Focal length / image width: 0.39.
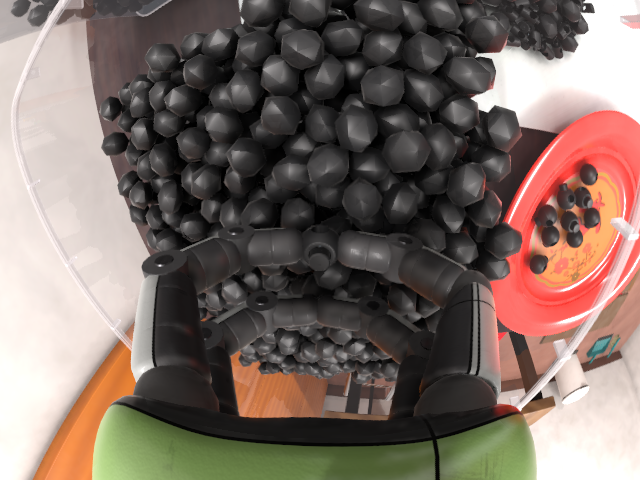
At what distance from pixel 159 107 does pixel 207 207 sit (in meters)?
0.06

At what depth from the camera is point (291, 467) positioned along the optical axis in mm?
21

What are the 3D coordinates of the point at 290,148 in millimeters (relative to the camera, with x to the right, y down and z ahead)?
(-14, -44, 115)

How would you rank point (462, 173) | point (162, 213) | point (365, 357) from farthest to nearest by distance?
point (365, 357) → point (162, 213) → point (462, 173)

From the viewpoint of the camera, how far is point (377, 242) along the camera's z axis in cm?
10.1

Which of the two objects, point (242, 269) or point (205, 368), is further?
point (242, 269)

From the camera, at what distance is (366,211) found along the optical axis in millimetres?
101

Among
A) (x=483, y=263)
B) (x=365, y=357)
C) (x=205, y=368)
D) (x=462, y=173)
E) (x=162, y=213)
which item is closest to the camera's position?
(x=205, y=368)

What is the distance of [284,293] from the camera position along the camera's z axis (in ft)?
0.53

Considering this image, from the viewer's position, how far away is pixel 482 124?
0.08m

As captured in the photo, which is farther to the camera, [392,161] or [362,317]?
[362,317]

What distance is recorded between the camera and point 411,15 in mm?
68

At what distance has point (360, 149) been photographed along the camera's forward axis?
0.305 ft

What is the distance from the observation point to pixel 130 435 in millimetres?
21

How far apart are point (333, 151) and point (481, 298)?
0.240 feet

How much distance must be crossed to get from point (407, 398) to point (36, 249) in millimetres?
463

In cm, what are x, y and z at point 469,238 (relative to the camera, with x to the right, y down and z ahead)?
(7.2, -0.1, 10.7)

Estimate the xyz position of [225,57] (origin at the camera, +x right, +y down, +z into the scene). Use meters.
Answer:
(-0.046, -0.088, 0.094)

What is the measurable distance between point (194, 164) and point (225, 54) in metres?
0.07

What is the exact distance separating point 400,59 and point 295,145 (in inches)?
2.46

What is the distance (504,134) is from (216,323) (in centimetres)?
14.1

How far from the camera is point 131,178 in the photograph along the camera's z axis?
0.14m

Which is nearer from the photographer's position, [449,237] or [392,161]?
[392,161]
